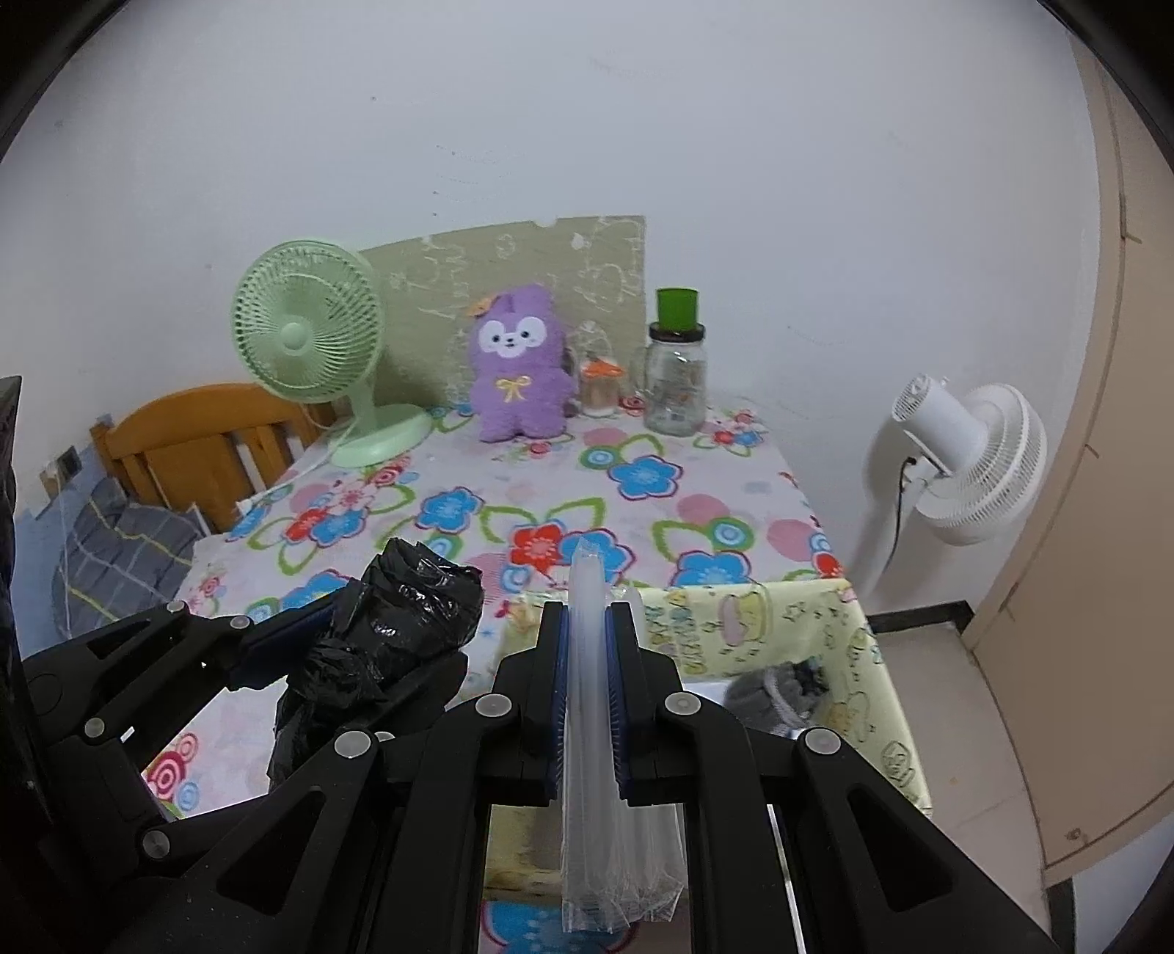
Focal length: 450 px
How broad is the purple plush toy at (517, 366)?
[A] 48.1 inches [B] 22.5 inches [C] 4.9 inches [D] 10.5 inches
[C] 4.9 inches
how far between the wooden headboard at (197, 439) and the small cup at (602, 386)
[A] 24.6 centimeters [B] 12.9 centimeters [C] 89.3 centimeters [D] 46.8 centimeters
[C] 89.3 centimeters
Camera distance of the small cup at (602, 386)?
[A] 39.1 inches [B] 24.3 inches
[B] 24.3 inches
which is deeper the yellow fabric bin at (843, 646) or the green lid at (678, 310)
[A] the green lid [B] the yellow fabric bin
[A] the green lid
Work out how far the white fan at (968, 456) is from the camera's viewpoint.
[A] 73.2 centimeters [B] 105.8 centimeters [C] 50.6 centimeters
[C] 50.6 centimeters
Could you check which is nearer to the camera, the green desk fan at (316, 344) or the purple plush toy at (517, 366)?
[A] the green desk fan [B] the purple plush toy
[A] the green desk fan
